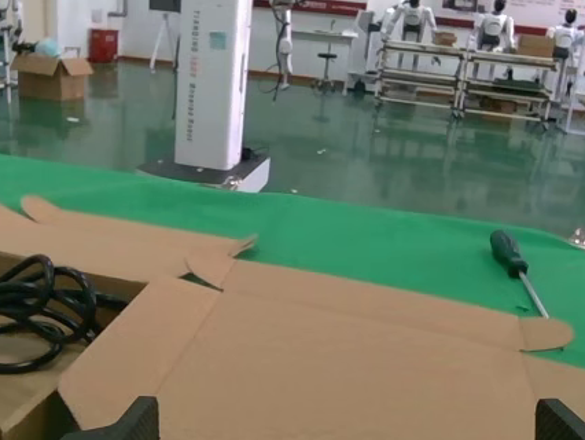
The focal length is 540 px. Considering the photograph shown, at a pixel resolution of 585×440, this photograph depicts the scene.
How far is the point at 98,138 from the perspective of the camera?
156.59 inches

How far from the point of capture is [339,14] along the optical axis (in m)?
6.280

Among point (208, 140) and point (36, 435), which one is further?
point (208, 140)

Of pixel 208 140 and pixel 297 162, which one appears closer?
pixel 208 140

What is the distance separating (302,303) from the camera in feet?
1.602

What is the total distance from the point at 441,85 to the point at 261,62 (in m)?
2.059

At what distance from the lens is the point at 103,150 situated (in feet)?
12.294

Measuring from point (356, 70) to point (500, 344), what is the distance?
6.111m

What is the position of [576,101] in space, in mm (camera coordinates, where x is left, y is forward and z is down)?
(-3101, 5708, -1297)

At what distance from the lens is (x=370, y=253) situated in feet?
2.190

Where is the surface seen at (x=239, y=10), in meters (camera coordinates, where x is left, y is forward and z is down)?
(0.238, 2.371, -0.942)

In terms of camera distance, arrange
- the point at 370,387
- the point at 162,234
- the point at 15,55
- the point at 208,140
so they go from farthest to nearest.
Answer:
the point at 15,55
the point at 208,140
the point at 162,234
the point at 370,387

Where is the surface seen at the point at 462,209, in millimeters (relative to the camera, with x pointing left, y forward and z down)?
(-1052, 3316, -65)

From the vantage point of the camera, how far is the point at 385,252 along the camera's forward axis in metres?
0.675

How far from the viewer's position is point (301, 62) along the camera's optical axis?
6460 millimetres

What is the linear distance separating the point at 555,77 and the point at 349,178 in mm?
3370

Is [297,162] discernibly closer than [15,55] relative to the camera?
Yes

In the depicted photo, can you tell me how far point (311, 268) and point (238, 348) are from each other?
23.1 centimetres

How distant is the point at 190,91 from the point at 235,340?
7.360ft

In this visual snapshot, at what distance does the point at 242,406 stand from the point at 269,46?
19.828ft

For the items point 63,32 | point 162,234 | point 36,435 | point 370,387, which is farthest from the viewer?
point 63,32

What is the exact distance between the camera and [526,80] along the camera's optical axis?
568.1 centimetres

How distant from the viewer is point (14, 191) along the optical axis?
755 mm
